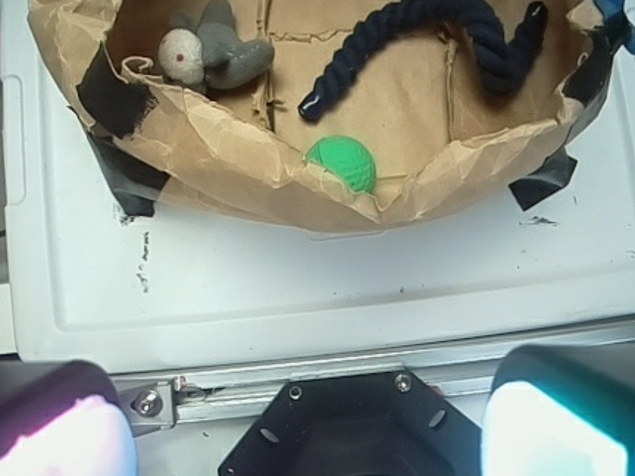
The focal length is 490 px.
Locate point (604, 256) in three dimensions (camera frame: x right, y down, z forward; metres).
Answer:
(0.170, 0.011, 0.288)

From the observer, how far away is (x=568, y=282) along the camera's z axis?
28.5 centimetres

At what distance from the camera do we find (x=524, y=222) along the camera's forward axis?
28.6cm

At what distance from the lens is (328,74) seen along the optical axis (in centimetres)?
28.1

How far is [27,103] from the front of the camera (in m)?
0.278

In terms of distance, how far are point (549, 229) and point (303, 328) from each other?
0.154 meters

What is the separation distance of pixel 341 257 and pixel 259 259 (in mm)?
47

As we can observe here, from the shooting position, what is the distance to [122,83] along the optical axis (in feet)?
0.584

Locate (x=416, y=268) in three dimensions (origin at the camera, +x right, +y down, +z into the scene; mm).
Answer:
(57, 17, 281)

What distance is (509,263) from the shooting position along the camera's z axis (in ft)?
0.932

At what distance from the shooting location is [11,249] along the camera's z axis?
0.886ft

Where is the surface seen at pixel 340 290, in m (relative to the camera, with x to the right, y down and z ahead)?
(0.013, 0.030, 0.278)

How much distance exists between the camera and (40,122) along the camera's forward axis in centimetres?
27.7

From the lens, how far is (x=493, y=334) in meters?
0.283

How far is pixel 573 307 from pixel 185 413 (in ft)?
0.754

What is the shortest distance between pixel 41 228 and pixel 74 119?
68 mm

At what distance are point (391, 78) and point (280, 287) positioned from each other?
0.141 meters

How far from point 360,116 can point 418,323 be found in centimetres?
12.5
